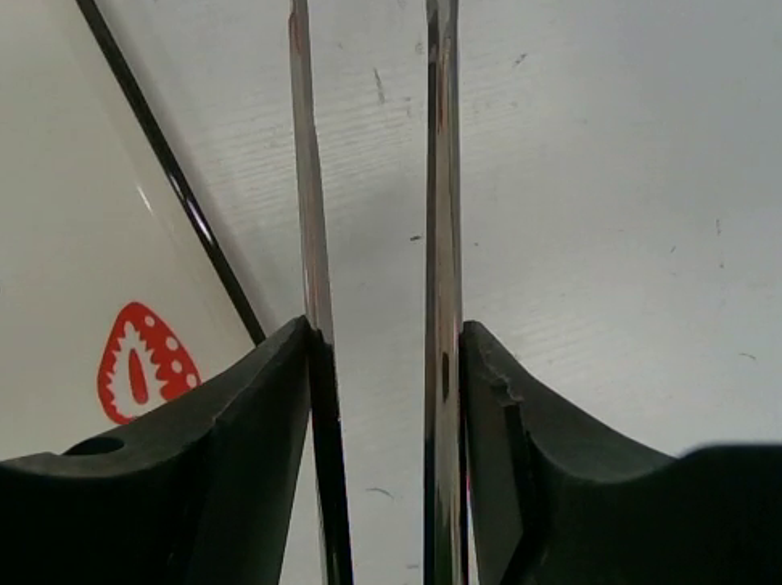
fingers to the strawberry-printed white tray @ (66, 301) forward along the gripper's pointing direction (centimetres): 8.1
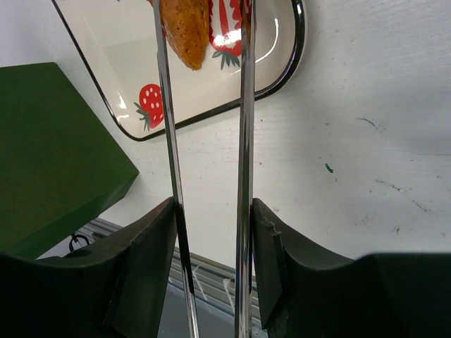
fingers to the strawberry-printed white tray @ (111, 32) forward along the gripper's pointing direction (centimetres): 21.1
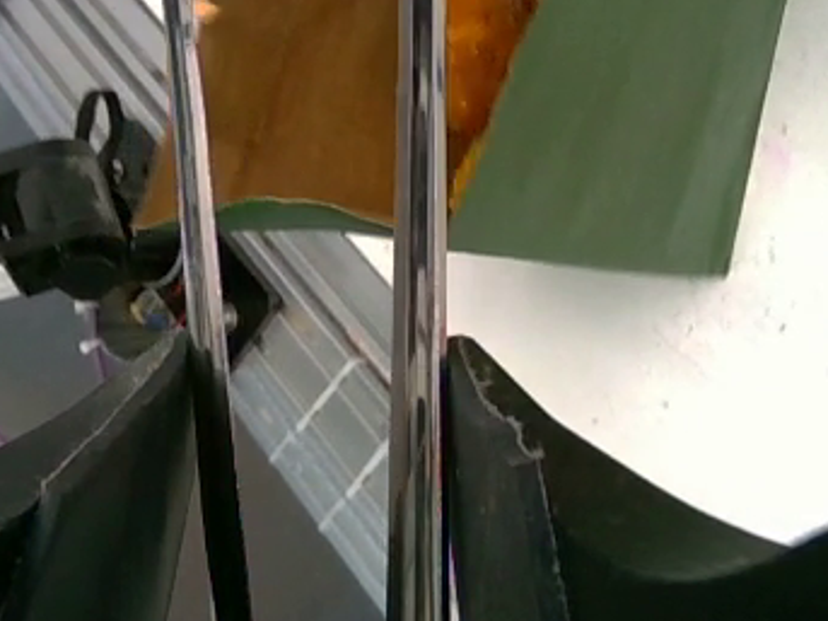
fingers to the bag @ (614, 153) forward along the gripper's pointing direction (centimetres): 12.1
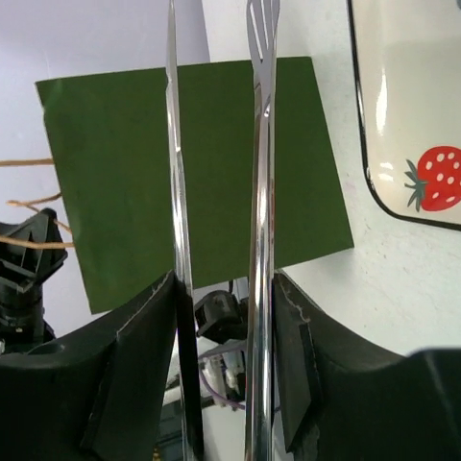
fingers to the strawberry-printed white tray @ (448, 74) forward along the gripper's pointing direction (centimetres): 14.9
